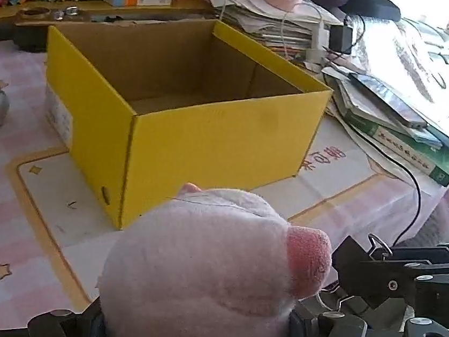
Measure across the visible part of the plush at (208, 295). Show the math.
Real size ≈ 5.9 cm
Edge pixels: (98, 292), (303, 299)
Apparent size = sqrt((303 - 98)^2 + (299 - 292)^2) = 205 px
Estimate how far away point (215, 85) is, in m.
0.55
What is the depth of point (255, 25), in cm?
74.3
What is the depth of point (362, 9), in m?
1.25
